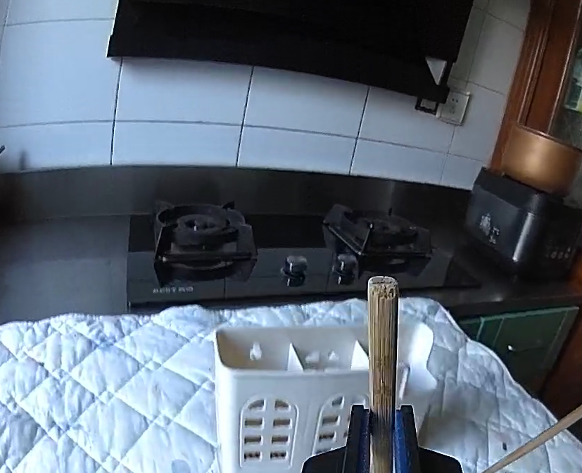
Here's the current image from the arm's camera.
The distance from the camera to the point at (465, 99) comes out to 125.5cm.
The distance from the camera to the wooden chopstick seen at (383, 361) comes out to 10.7cm.
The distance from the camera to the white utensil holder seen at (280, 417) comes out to 31.1cm.
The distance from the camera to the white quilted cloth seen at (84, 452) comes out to 35.7cm.
